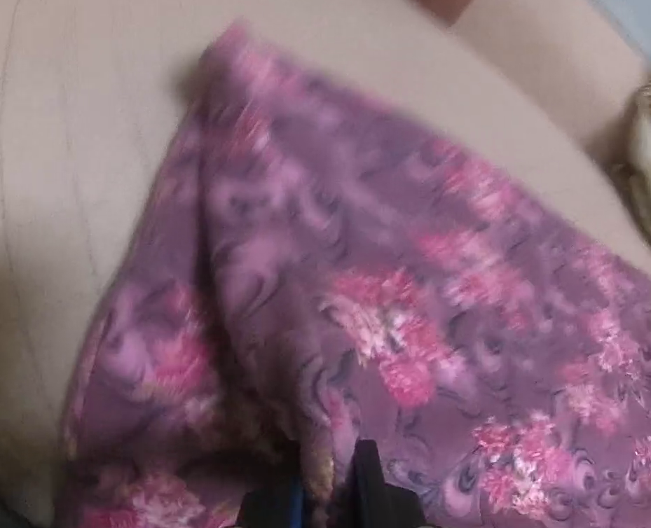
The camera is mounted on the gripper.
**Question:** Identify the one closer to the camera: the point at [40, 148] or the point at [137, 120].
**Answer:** point at [40, 148]

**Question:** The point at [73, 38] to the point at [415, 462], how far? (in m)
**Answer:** 0.290

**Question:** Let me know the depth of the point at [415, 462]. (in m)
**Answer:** 0.140

